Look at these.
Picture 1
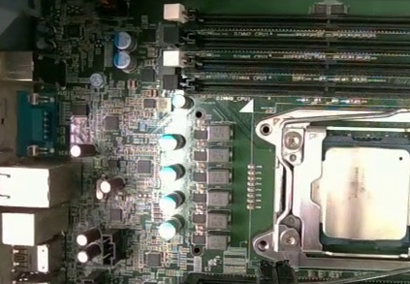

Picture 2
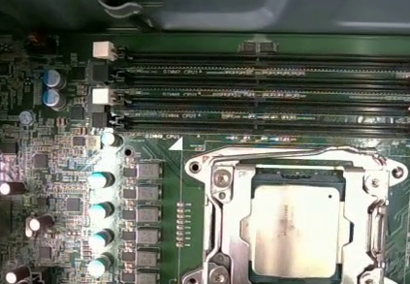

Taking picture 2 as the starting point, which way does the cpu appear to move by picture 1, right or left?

right

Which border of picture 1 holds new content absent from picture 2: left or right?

left

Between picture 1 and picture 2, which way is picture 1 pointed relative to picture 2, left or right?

left

